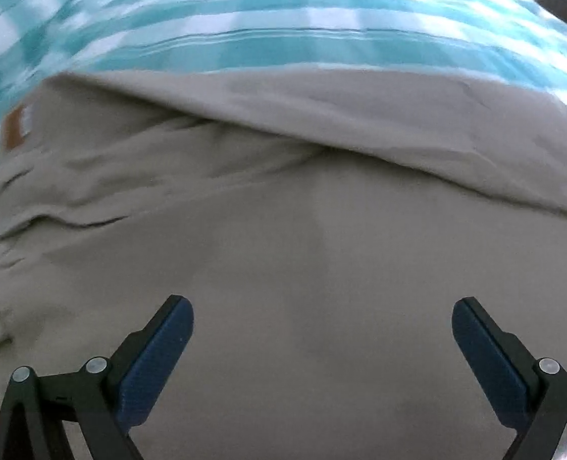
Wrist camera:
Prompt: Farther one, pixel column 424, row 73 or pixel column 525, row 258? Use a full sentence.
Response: Between pixel column 424, row 73 and pixel column 525, row 258, the object deeper in the scene is pixel column 424, row 73.

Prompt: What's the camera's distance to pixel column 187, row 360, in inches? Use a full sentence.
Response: Relative to the camera, pixel column 187, row 360 sits at a depth of 4.9 inches.

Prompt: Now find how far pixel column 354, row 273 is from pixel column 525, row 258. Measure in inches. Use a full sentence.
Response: From pixel column 525, row 258 to pixel column 354, row 273 it is 4.3 inches.

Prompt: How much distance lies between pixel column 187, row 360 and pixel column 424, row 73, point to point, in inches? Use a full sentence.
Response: Taking depth into account, pixel column 187, row 360 and pixel column 424, row 73 are 11.6 inches apart.

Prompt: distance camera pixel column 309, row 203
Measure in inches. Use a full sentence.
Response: From the viewpoint of this photo, pixel column 309, row 203 is 7.1 inches away.

